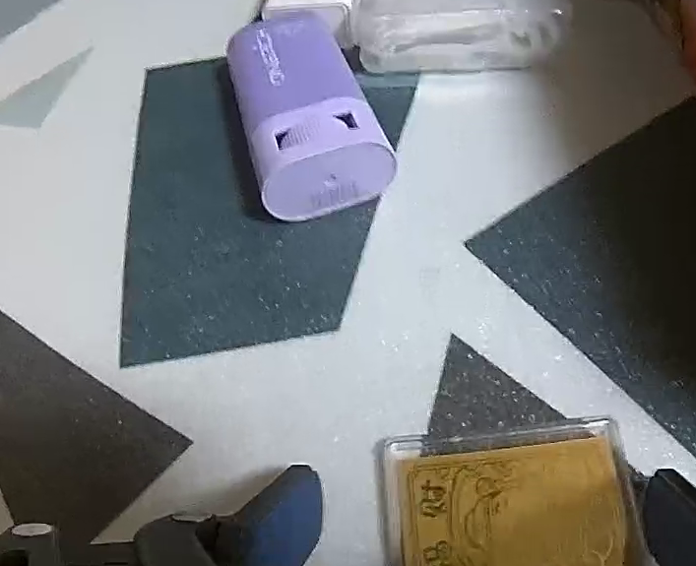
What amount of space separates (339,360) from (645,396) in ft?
0.266

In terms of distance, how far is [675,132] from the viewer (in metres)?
0.235

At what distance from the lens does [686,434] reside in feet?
0.545

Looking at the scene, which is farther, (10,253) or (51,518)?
(10,253)

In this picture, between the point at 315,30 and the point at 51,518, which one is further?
the point at 315,30

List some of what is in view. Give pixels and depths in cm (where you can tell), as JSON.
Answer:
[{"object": "clear case", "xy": [516, 532]}, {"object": "purple case", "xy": [305, 123], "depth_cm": 22.3}, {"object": "clear plastic box", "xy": [463, 9]}]

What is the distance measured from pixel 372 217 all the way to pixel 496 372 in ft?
0.220

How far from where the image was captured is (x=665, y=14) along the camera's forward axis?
266 millimetres

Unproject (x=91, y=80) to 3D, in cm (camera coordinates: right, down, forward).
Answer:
(-11.7, -8.9, 30.4)

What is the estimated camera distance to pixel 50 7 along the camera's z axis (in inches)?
14.29

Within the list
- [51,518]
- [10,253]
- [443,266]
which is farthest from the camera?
[10,253]

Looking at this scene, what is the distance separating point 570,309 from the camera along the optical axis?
0.195m

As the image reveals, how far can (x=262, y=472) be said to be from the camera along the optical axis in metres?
0.178

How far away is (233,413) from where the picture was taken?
0.190m

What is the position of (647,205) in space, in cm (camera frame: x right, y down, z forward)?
(9.3, -2.5, 21.5)

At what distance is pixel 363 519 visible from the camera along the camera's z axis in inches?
6.55

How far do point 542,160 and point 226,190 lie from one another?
106mm

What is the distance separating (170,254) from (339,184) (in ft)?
0.190
